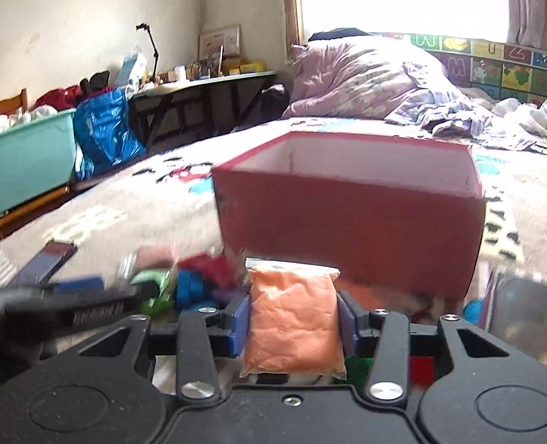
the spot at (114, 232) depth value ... 45 cm
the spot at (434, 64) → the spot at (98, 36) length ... 180 cm
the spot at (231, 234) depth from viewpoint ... 36 cm
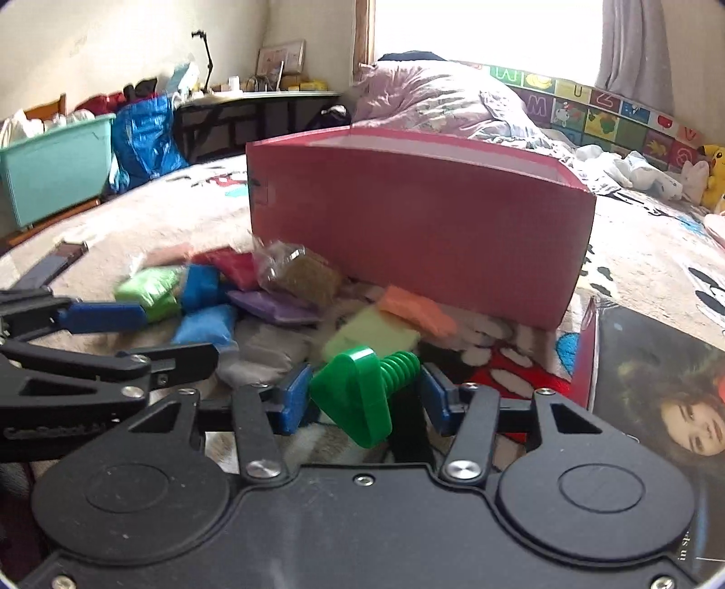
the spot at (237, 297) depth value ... 21 cm
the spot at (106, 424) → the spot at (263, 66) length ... 243 cm
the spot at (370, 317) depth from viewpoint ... 21 cm
